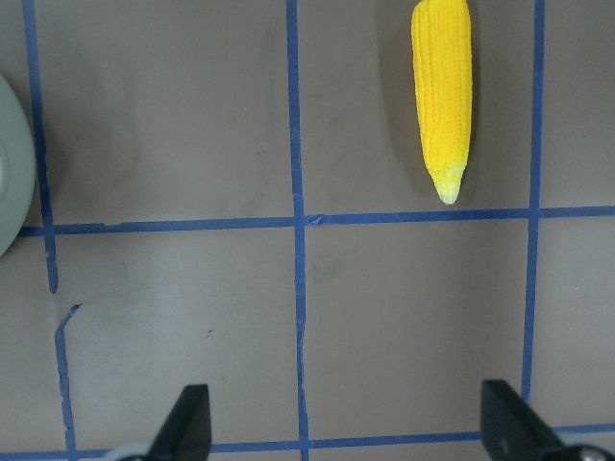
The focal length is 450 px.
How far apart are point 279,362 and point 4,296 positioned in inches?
11.08

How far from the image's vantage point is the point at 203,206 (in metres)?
0.435

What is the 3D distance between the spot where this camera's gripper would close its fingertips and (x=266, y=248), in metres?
0.291

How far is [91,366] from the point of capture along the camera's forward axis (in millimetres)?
454

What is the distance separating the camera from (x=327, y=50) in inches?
16.51

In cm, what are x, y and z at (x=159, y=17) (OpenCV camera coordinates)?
(-13.8, -19.7, 40.9)

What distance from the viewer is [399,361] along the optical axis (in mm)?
466

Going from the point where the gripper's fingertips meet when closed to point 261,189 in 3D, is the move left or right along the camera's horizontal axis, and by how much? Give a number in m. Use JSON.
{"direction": "left", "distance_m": 0.058}

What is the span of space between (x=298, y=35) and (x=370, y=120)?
0.341ft

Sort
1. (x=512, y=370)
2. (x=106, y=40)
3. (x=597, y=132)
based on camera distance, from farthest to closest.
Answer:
(x=512, y=370) > (x=597, y=132) > (x=106, y=40)

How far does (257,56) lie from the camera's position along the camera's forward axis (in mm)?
417

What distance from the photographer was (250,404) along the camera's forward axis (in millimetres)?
466

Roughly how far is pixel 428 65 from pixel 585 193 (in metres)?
0.214

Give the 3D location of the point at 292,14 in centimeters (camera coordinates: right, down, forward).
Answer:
(-1.5, -20.2, 41.4)

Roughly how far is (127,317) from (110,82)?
228 millimetres

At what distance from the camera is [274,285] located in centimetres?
44.9

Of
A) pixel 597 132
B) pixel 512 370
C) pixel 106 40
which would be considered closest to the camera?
pixel 106 40

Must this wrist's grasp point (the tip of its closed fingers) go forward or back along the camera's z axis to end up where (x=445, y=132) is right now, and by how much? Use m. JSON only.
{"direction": "forward", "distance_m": 0.232}

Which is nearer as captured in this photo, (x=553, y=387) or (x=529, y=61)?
(x=529, y=61)

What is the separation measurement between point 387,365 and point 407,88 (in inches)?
11.01

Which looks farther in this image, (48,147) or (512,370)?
(512,370)

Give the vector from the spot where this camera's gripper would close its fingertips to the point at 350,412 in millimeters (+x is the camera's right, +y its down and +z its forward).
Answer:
(32, 133, 311)

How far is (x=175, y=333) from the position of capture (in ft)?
1.485

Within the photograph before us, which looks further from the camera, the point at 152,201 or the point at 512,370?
the point at 512,370

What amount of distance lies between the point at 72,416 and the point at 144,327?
0.124 m

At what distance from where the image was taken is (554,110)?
43.5cm

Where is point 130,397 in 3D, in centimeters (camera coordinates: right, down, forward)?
(-18.4, 17.1, 46.1)
